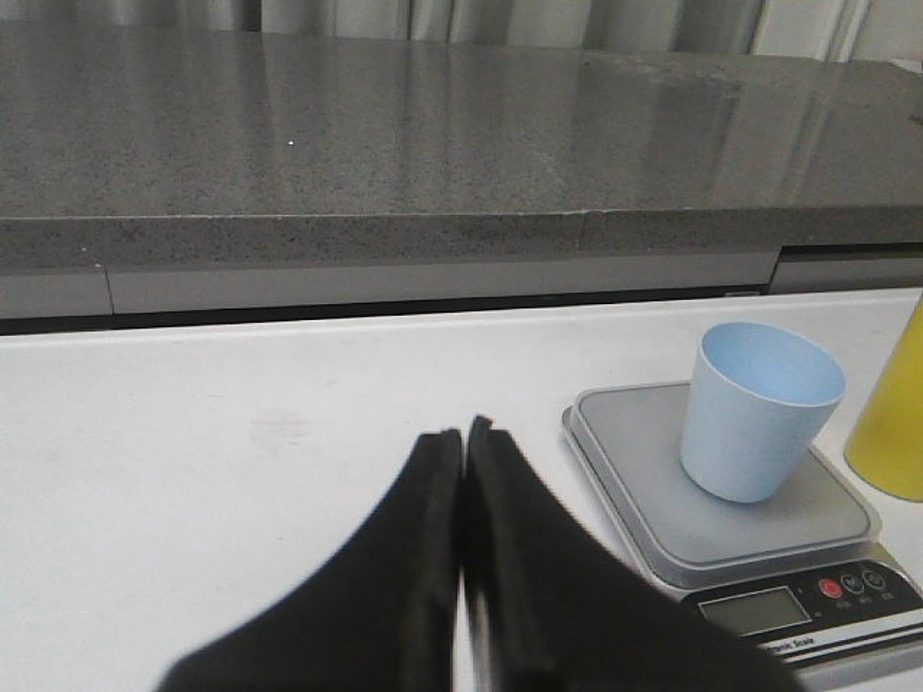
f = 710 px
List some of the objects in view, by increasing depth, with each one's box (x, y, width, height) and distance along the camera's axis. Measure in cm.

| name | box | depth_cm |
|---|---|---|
| gray digital scale | [564, 383, 359, 308] | 38.4 |
| light blue cup | [681, 321, 164, 182] | 40.4 |
| yellow cup | [845, 300, 78, 202] | 45.7 |

